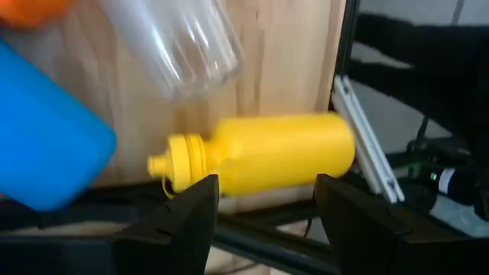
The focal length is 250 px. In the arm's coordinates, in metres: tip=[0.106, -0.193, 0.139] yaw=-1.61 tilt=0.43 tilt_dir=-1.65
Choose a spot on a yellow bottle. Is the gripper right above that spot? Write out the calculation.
Yellow bottle: at (265, 153)
Where the gripper would land: (192, 108)
Error right in the image: about 0.047 m
Error up in the image: about -0.030 m
Image right, in the arm's axes = (cos(yaw), sin(yaw)) = (cos(-1.61), sin(-1.61)) = (-0.039, -0.999)
Image up, in the arm's axes = (-sin(yaw), cos(yaw)) = (0.999, -0.039)
Move = error right * image right + error up * image up = 0.047 * (-0.039, -0.999) + (-0.030) * (0.999, -0.039) = (-0.032, -0.046) m
Goal = tip + move = (0.106, -0.193) + (-0.032, -0.046) = (0.074, -0.239) m
Distance to move = sqrt((-0.032)^2 + (-0.046)^2) = 0.056 m
Lined up (within 0.02 m)? 0.056 >= 0.02, so no
